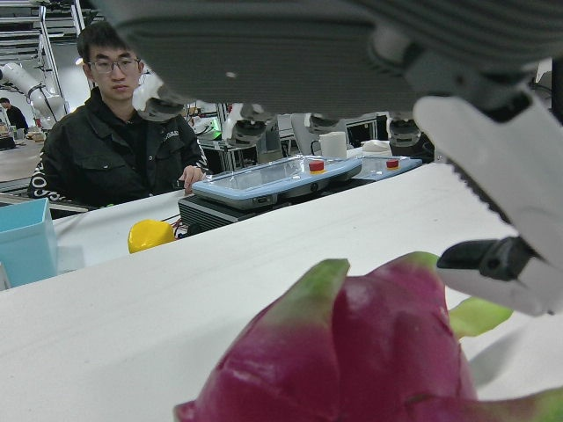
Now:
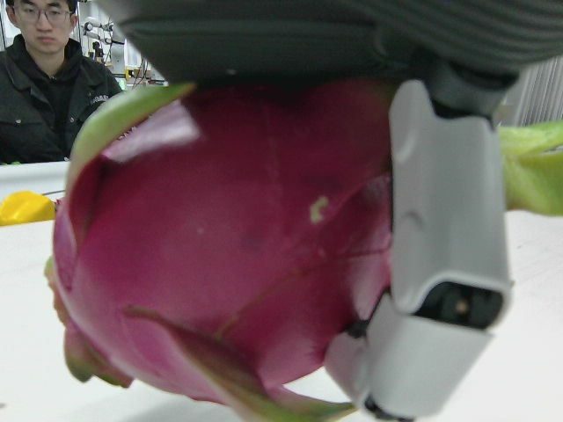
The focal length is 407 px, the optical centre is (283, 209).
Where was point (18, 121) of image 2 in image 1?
[106, 167]
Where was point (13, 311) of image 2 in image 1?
[205, 311]
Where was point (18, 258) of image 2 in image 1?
[180, 269]
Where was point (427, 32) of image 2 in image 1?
on the gripper
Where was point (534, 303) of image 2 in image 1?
out of view
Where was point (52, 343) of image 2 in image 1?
hidden
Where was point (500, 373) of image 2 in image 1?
out of view
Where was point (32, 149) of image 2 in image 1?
[120, 190]
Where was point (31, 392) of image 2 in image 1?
hidden
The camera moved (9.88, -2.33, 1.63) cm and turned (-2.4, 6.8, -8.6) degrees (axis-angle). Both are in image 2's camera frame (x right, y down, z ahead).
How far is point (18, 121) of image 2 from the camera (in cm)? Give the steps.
Match in image 1: (106, 167)
Lens distortion: small
With the camera's turn undone = (106, 167) rotated by (2.4, -6.8, 8.6) degrees = (54, 115)
Disparity in x = 54 - 18 = 36 px
Pixels from centre = 54 - 283 = -229 px
Depth = (focal length · move right - pixels from centre · move ahead) / disparity = (407 · 9.88 - (-229) · 1.63) / 36 = (4021.16 - (-373.27)) / 36 = 4394.43 / 36 = 122.1 cm
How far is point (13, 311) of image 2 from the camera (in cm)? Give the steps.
Match in image 1: (205, 311)
Lens distortion: small
With the camera's turn undone = (205, 311) rotated by (2.4, -6.8, 8.6) degrees = (141, 279)
Disparity in x = 141 - 13 = 128 px
Pixels from centre = 141 - 283 = -142 px
Depth = (focal length · move right - pixels from centre · move ahead) / disparity = (407 · 9.88 - (-142) · 1.63) / 128 = (4021.16 - (-231.46)) / 128 = 4252.62 / 128 = 33.2 cm
